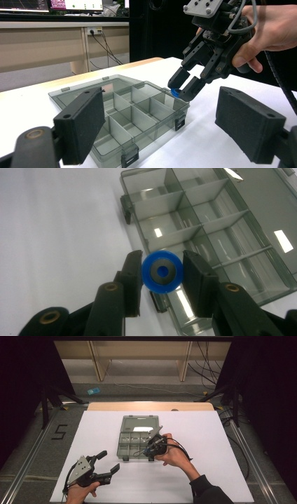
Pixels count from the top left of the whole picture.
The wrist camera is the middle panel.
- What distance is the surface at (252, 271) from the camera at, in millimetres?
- about 196 mm
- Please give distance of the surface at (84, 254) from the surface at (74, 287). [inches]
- about 1.6 in
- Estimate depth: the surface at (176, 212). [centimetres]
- about 21.8 cm
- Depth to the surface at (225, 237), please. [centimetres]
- about 21.0 cm
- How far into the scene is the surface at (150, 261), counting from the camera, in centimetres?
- about 8.7 cm
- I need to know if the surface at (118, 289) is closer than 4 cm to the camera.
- no
